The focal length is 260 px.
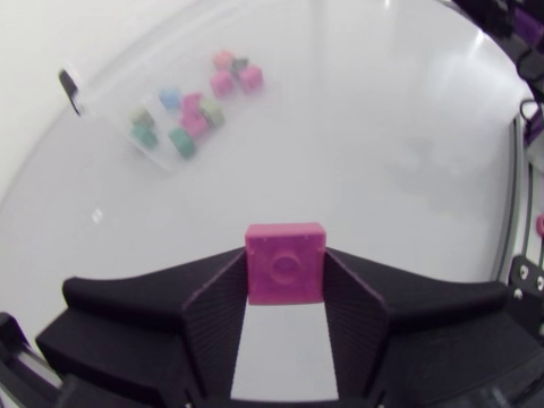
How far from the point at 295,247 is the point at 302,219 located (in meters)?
0.192

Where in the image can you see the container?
(103, 96)

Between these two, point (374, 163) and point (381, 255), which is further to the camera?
point (374, 163)

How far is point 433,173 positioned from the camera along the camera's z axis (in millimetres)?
285

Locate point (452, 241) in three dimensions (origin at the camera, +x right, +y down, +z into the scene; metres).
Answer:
(0.213, 0.050, 0.249)

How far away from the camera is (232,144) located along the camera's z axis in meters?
0.337

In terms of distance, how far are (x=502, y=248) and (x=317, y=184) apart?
0.261 m

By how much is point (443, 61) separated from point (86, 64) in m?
0.826

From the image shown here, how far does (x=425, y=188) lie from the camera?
0.279 m

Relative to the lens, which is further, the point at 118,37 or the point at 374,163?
the point at 118,37

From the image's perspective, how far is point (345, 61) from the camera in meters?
0.385

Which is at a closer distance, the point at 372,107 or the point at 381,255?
the point at 381,255

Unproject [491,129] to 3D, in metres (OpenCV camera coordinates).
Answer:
(0.365, -0.117, 0.299)

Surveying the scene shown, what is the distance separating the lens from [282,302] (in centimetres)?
9.9

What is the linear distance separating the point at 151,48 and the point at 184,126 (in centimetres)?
36.5

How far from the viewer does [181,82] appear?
0.389 meters

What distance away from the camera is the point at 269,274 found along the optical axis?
0.319ft

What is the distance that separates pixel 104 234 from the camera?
1.012 feet
